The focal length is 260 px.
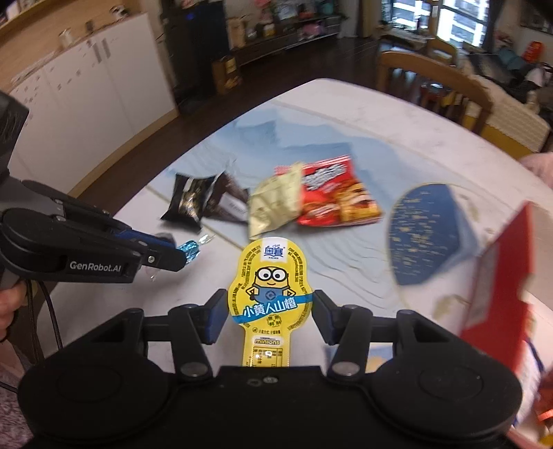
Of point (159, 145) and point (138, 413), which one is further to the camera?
point (159, 145)

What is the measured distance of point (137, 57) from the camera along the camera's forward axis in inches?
50.65

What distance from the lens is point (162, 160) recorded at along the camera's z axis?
1.534m

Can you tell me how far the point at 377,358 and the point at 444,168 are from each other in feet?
1.026

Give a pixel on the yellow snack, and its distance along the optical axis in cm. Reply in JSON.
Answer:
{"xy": [270, 294], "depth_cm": 14.5}

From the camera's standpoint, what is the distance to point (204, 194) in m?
0.303

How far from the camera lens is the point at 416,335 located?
0.251ft

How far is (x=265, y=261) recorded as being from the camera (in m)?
0.158

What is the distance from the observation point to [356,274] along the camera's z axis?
248mm

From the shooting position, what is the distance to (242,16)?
2.005m

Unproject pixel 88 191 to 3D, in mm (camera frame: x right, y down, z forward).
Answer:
(-1286, -317, 1463)

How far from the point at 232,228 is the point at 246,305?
6.27 inches

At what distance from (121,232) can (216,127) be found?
5.626 feet

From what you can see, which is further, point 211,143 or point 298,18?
point 298,18

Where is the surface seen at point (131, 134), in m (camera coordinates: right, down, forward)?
(-1.042, -0.759, 1.621)

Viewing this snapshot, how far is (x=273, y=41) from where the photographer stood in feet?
7.277

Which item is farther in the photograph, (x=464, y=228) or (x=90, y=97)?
(x=90, y=97)

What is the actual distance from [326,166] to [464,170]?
0.253 meters
